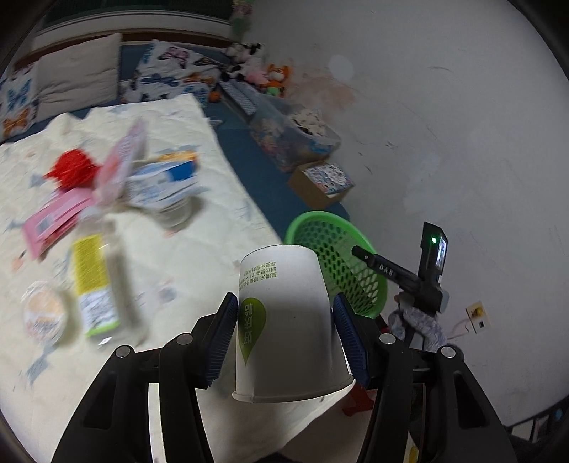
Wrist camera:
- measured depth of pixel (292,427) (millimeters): 189
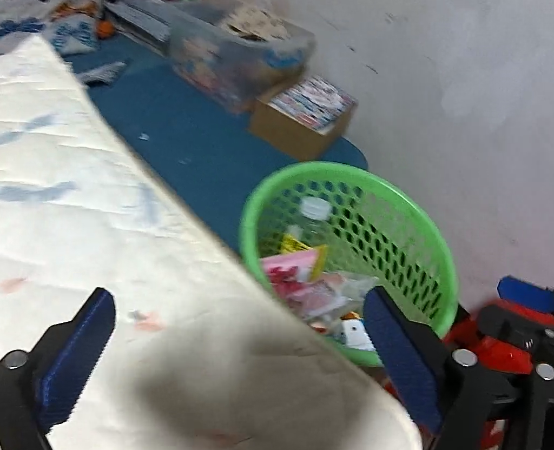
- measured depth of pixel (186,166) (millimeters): 748
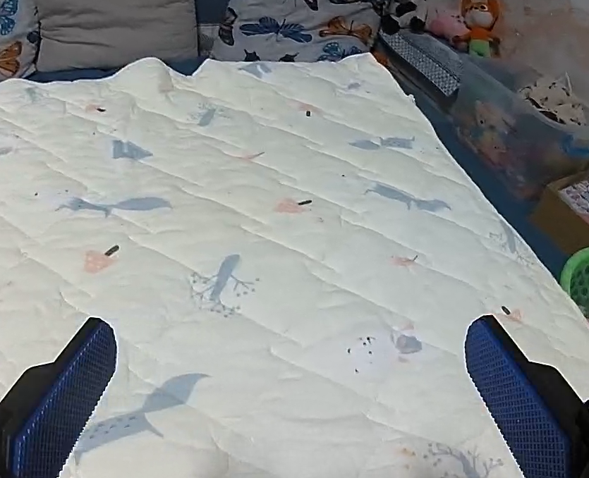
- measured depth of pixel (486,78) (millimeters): 1033
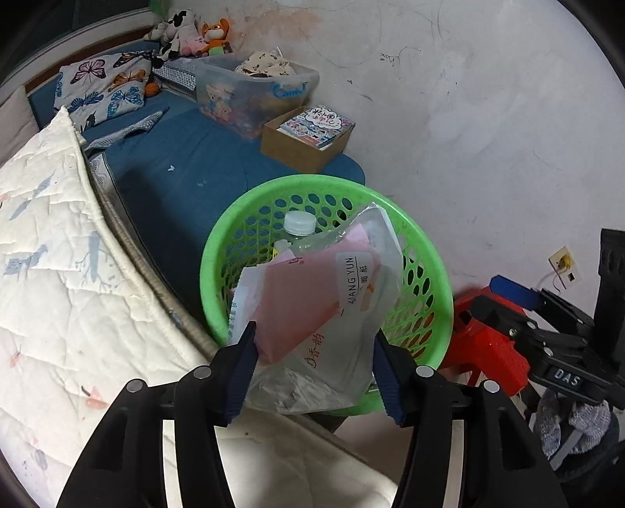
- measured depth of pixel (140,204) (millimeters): 504
